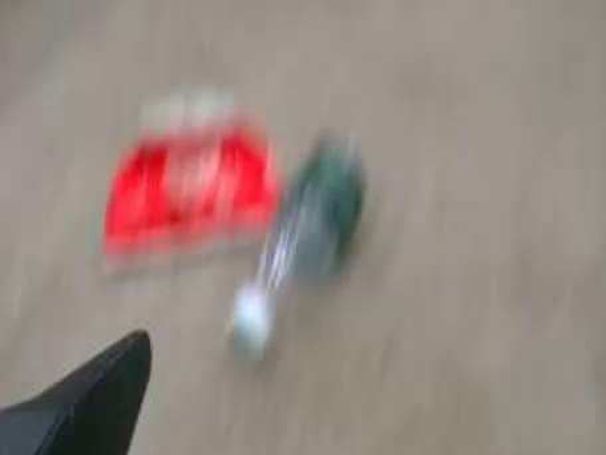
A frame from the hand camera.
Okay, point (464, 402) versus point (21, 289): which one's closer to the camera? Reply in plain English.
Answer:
Out of point (464, 402) and point (21, 289), closest to the camera is point (464, 402).
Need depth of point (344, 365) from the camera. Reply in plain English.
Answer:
Point (344, 365) sits 49.1 centimetres from the camera.
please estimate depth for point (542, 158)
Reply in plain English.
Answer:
The camera is separated from point (542, 158) by 62.1 centimetres.
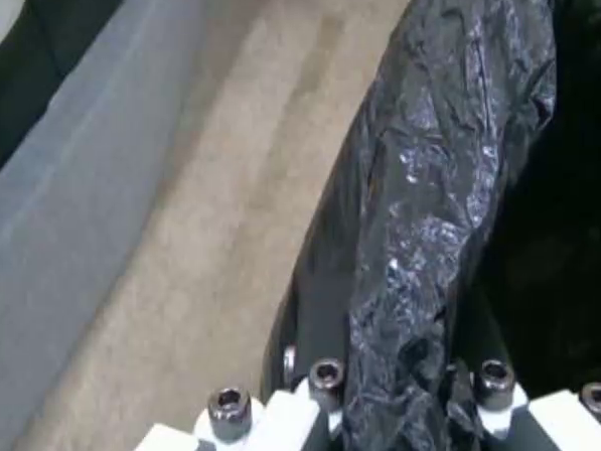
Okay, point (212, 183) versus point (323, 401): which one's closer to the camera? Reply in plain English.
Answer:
Out of point (212, 183) and point (323, 401), closest to the camera is point (323, 401).
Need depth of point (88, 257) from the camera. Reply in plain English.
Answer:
Point (88, 257) sits 58.9 centimetres from the camera.
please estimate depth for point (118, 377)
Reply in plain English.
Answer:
The camera is separated from point (118, 377) by 58.7 centimetres.
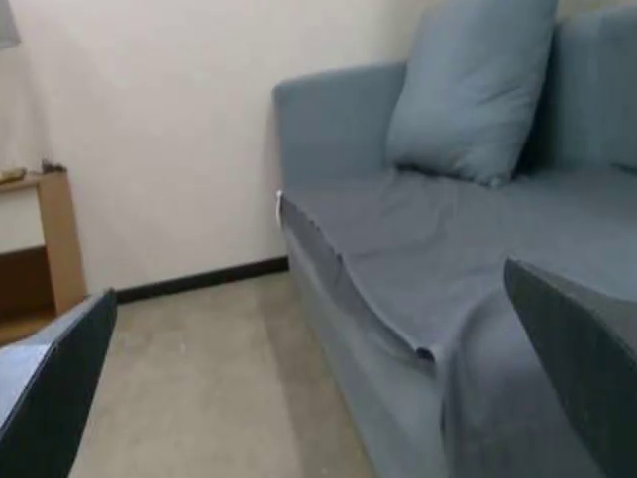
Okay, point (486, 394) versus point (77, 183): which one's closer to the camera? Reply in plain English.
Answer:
Out of point (486, 394) and point (77, 183), closest to the camera is point (486, 394).
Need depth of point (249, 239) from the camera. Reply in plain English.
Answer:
Point (249, 239) sits 198.8 centimetres from the camera.
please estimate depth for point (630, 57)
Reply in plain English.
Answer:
The camera is separated from point (630, 57) by 115.8 centimetres.
